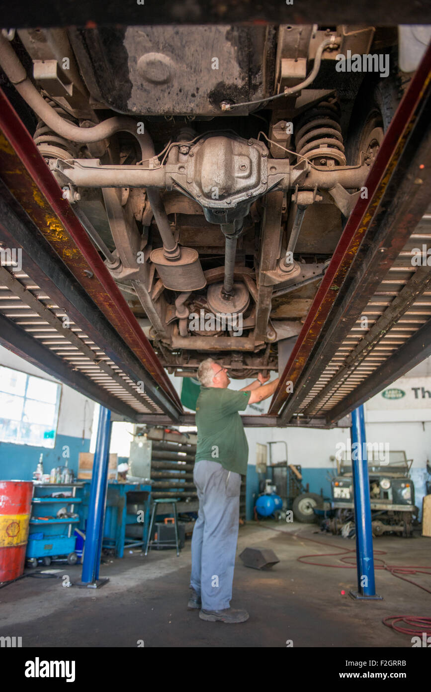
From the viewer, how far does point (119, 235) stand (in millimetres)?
2324

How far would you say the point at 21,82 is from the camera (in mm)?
1684

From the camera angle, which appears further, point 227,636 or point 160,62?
point 227,636

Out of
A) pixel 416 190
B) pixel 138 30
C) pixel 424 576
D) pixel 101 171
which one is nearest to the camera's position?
pixel 416 190

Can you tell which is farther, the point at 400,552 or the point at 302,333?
the point at 400,552

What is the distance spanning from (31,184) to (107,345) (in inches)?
49.0

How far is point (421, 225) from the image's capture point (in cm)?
123

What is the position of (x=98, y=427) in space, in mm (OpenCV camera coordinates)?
(-1217, 848, 4195)

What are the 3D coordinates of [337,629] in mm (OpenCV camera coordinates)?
(794, 1845, 2637)

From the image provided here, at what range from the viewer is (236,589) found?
3652mm

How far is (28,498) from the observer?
450 cm

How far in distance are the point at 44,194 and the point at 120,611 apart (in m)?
2.97

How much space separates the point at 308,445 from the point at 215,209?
1225cm

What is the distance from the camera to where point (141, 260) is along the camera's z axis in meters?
2.57

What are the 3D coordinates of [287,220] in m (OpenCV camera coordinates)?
(0.46, -0.79, 2.56)

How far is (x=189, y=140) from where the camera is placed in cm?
196

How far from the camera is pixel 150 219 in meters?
2.57

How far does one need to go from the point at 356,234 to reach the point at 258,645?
90.5 inches

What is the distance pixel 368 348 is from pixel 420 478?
34.0 ft

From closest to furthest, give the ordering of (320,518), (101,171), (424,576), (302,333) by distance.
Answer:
(101,171) < (302,333) < (424,576) < (320,518)

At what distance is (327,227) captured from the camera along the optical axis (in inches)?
102

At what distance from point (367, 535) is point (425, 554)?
3313mm

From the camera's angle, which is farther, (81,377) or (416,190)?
(81,377)
